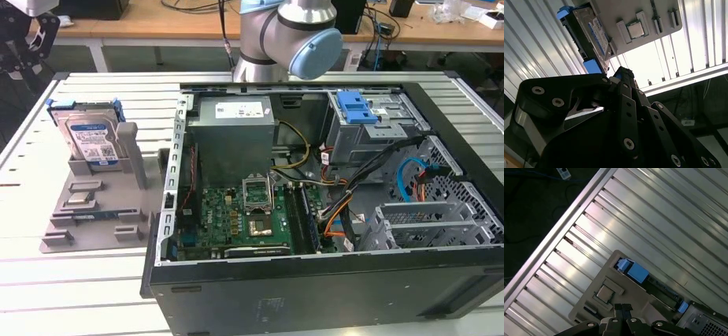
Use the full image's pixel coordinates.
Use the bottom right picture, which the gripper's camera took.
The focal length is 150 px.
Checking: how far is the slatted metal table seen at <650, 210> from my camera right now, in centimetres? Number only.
38.8
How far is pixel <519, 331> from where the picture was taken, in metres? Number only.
0.354
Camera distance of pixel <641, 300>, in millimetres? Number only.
367
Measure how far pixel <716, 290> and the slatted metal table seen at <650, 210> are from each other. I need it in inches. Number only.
10.7
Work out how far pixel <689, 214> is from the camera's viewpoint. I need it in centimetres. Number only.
39.2
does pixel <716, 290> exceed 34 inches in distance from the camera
no
